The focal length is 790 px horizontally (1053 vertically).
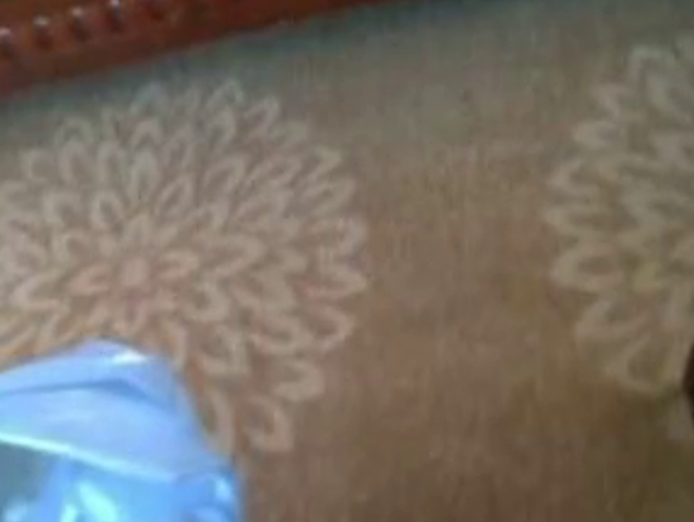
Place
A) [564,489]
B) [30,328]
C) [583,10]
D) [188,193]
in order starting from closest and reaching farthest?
1. [564,489]
2. [30,328]
3. [188,193]
4. [583,10]

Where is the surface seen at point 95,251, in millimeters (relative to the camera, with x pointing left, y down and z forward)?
(256, -8, 783)

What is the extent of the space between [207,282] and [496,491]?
30.1 centimetres

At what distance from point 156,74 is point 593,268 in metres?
0.51

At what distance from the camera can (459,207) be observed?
0.77 m

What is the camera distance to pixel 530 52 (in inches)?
34.34

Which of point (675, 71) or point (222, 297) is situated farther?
point (675, 71)

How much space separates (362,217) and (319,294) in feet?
0.27

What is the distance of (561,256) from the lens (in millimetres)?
724

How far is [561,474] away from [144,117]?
1.743 ft

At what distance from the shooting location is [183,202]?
80.8cm

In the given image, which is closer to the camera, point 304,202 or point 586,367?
point 586,367

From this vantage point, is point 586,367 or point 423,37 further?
point 423,37

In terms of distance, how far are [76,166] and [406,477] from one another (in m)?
0.47

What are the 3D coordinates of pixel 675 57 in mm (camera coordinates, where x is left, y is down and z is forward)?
(-309, -144, 845)

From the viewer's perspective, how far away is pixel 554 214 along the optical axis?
0.75 m

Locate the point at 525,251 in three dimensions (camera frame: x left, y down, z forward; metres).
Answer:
(-0.151, -0.004, 0.730)

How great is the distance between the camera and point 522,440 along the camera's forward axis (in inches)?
24.76

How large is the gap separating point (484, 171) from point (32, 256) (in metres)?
0.45

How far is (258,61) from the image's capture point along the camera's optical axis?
3.003 feet

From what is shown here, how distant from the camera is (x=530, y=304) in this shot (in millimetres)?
699

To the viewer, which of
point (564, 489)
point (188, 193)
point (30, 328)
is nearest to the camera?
point (564, 489)

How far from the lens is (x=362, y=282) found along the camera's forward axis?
72.9cm
